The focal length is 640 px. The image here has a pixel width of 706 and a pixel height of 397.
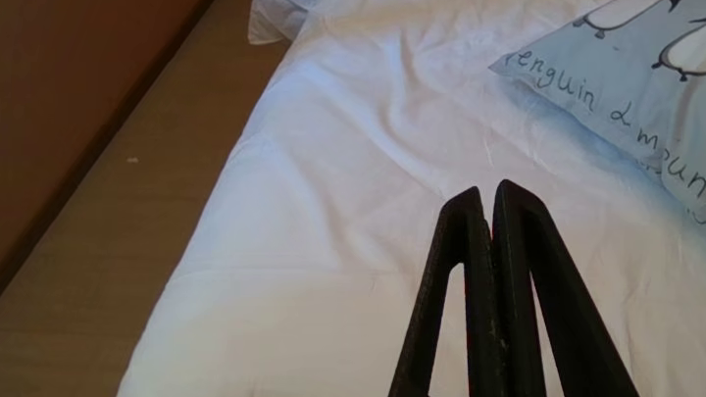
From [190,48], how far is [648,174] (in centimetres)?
171.4

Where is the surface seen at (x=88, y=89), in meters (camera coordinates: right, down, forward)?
(-0.653, -0.270, 1.702)

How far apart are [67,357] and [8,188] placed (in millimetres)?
425

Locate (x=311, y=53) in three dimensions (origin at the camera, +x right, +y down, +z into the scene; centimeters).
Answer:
(-5.1, -18.6, 84.4)

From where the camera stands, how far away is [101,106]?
5.749ft

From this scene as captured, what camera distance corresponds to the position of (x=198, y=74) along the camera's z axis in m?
1.932

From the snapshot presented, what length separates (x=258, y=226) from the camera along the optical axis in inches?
23.72

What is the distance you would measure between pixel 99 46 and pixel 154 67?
255 mm

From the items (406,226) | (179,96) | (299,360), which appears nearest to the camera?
(299,360)

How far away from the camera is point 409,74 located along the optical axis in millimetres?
770

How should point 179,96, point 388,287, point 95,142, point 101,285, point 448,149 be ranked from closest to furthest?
point 388,287
point 448,149
point 101,285
point 95,142
point 179,96

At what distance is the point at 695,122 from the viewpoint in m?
0.502

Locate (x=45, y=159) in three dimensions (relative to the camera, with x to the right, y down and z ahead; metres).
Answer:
(-0.691, -0.087, 1.548)

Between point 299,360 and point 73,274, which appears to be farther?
point 73,274

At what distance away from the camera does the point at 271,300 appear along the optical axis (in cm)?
53.5

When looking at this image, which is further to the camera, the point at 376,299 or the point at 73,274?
the point at 73,274

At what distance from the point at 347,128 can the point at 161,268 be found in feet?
2.659

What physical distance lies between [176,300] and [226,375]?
0.098 meters

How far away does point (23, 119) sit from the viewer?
1.485m

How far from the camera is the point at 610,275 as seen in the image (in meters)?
0.502

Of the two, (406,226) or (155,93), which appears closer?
(406,226)

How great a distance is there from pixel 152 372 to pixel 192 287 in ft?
0.261

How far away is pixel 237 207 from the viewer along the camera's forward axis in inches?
24.80
